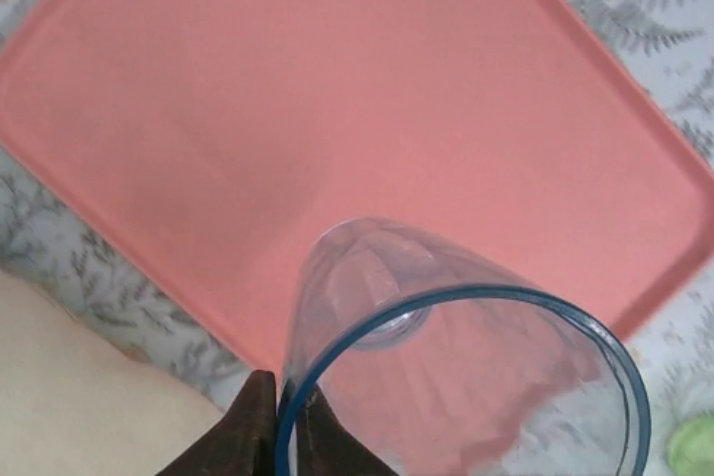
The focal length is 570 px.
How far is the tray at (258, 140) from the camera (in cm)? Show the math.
Real span: about 39.3 cm
Edge pixels: (31, 169), (710, 169)
Span in pixels = 710 - 31 = 679 px
Distance = focal length * real span / span in pixels = 570 * 39.3 / 679 = 33.0 cm
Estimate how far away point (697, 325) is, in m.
0.360
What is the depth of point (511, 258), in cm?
34.6
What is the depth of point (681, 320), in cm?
36.0
